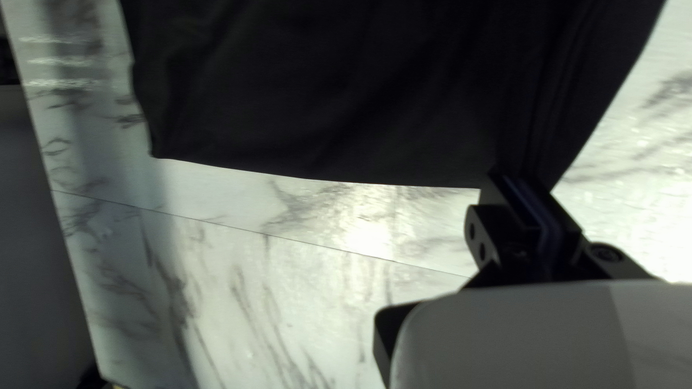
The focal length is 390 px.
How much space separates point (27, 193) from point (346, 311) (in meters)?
0.447

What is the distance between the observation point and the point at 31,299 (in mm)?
526

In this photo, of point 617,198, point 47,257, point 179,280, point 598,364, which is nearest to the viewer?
point 598,364

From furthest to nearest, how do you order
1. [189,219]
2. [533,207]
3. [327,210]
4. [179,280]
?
[179,280] > [189,219] > [327,210] > [533,207]

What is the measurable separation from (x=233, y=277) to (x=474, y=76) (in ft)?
1.004

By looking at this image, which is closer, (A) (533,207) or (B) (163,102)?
(A) (533,207)

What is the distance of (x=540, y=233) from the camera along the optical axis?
11.6cm

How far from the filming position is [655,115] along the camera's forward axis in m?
0.223

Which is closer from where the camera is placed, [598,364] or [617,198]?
[598,364]

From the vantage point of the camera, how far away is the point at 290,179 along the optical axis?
344 millimetres

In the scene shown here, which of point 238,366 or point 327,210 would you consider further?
point 238,366

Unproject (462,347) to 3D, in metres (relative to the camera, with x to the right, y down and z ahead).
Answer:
(0.020, 0.025, 0.067)

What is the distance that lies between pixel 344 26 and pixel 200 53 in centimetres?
12.8

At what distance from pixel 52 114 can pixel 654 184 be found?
1.907ft

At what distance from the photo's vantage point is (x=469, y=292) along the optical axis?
77 millimetres

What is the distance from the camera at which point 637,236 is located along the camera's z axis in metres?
0.246

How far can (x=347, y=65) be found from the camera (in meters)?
0.287

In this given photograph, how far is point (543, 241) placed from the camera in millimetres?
117

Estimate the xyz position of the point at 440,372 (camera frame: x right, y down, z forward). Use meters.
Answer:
(0.015, 0.028, 0.064)

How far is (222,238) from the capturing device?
403 mm

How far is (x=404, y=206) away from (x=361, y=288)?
0.091 m

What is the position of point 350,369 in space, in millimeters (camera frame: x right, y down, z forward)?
(2, 164, 385)

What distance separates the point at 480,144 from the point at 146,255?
1.319 ft
